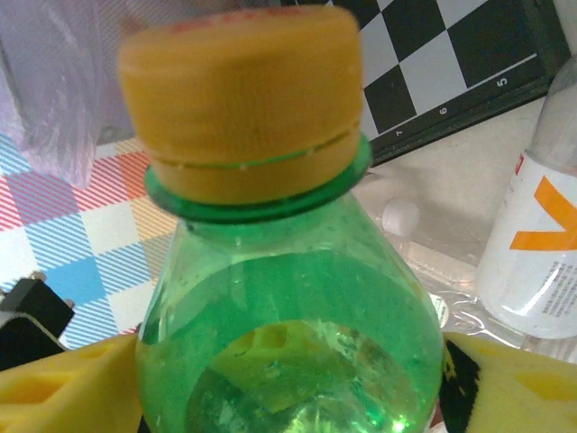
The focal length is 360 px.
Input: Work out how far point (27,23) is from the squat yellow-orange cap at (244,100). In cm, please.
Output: 30.7 centimetres
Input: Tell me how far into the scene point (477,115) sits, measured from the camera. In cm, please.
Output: 22.1 centimetres
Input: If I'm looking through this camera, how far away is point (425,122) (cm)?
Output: 25.1 centimetres
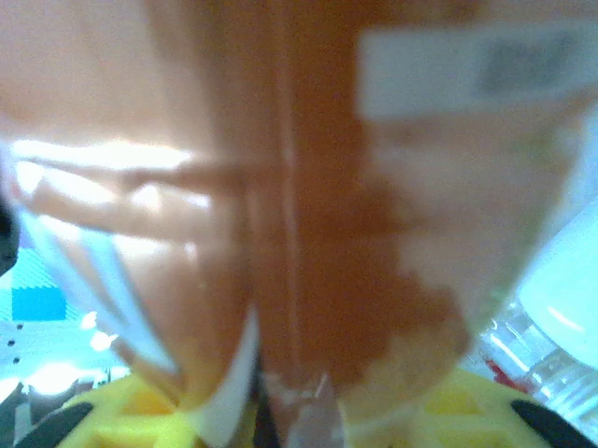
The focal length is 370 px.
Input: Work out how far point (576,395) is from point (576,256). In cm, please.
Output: 7.4 centimetres
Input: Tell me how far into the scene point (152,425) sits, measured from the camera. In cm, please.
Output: 5.7 centimetres
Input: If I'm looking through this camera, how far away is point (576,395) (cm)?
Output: 18.1 centimetres
